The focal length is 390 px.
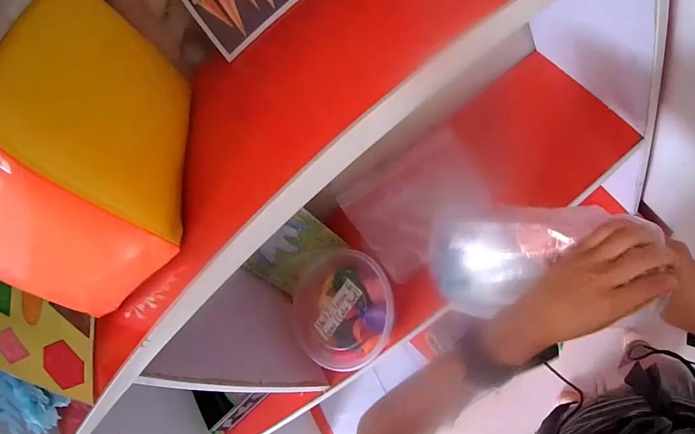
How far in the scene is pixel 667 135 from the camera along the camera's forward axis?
435 millimetres

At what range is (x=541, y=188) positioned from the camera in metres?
0.497

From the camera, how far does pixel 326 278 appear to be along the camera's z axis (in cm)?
61.7

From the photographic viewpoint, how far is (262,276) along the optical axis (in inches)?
25.27

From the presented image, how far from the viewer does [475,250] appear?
32.8 centimetres

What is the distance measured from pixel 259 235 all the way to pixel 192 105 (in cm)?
19.0

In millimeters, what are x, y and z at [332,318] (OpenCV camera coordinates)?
(-27, 141, 546)

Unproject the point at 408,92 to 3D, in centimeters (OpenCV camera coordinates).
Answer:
(3.3, -7.2, 21.8)

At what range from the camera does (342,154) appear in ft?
0.766

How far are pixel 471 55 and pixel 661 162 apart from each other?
0.541 meters

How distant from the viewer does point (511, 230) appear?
0.988 ft

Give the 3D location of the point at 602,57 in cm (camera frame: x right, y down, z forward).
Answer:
(30.0, -19.7, 37.5)

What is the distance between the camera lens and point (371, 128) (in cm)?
22.7

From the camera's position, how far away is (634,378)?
1.265 ft
